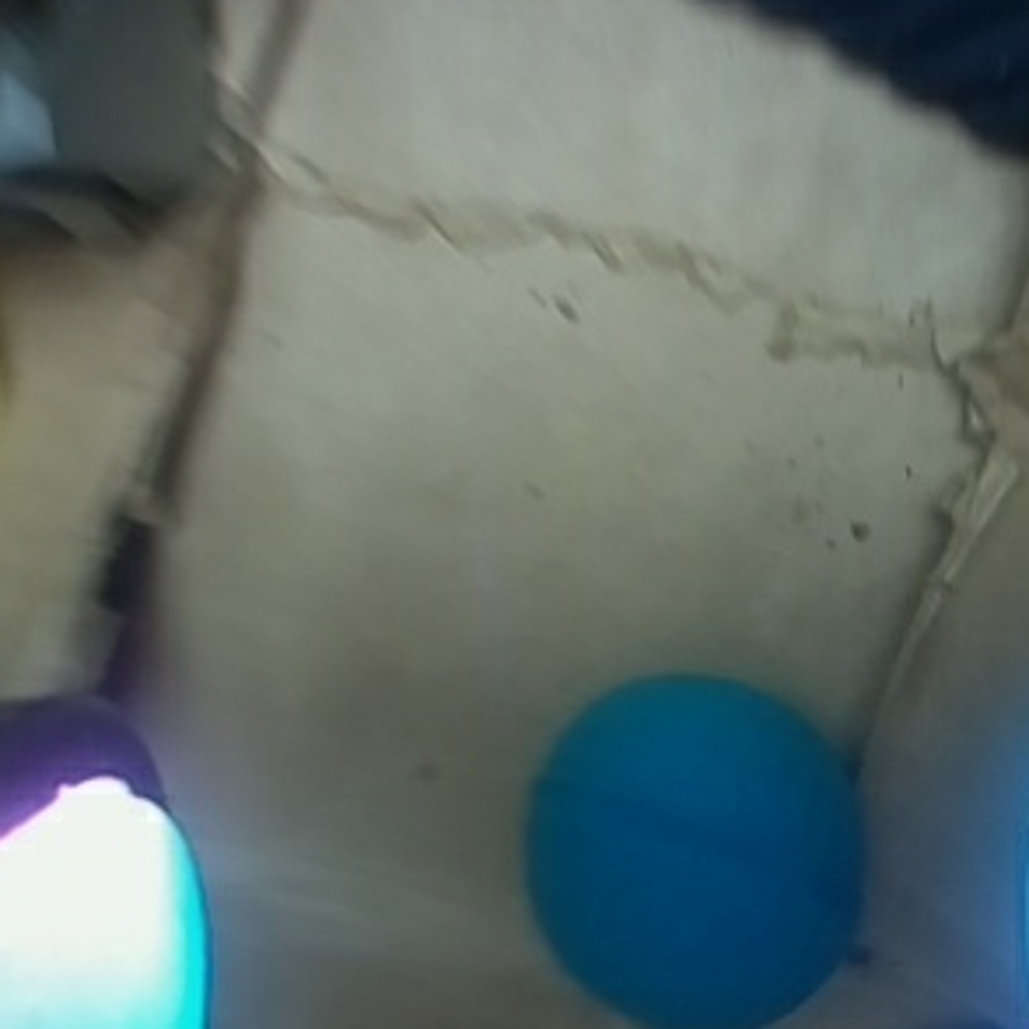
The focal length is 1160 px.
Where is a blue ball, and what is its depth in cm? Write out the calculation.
Location: (694, 852)
Edges: (526, 855), (859, 855)
Size in the image = 859 - 526 = 333 px
True size ≈ 3.7 cm
Depth = focal length * true size / size in the image = 1160 * 3.7 / 333 = 12.9 cm
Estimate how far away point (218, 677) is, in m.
0.159
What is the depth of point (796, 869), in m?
0.123
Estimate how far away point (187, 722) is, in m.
0.159
